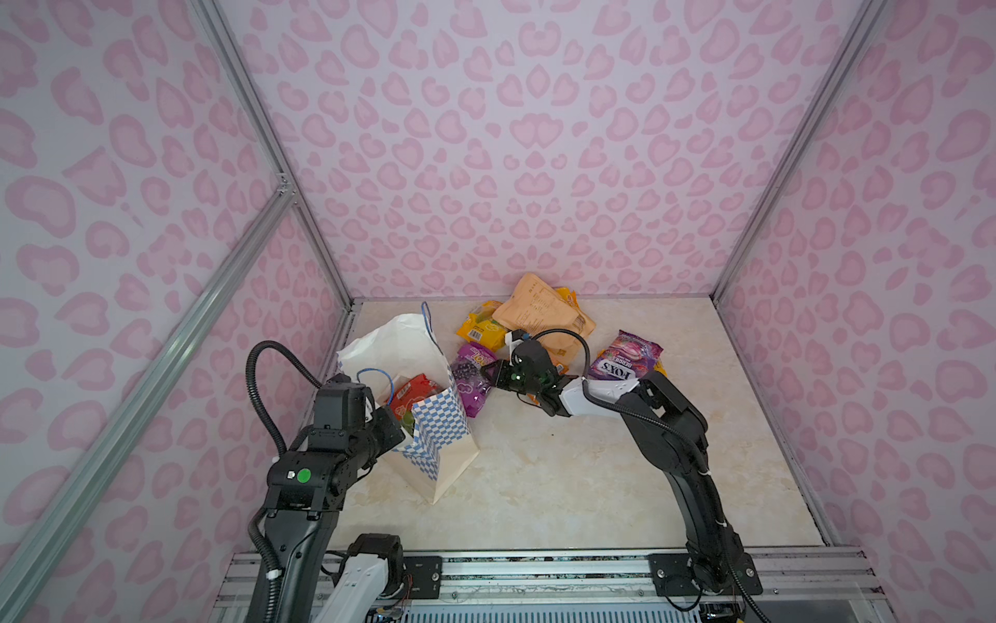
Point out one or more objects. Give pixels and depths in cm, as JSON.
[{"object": "purple Fox's candy bag", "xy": [627, 356], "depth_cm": 98.6}, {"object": "purple grape snack bag", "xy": [474, 389], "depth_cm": 92.3}, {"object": "white blue checkered paper bag", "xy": [441, 443], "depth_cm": 81.2}, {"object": "red fruit candy bag", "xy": [405, 395], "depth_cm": 92.9}, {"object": "yellow orange snack behind pouch", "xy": [564, 290], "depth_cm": 117.8}, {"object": "aluminium frame strut", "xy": [286, 186], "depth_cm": 91.5}]
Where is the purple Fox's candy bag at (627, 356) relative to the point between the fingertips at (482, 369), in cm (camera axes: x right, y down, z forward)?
36.8, -3.4, 0.8
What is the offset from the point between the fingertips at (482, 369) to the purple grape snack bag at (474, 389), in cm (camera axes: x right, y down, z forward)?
-1.4, 4.1, -5.5
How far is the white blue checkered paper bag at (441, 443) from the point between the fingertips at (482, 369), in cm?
22.8
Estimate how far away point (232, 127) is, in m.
0.774
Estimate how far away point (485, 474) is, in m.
0.877
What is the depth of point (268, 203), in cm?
87.6
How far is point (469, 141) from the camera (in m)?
0.902
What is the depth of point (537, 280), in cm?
110.4
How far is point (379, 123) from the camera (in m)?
0.865
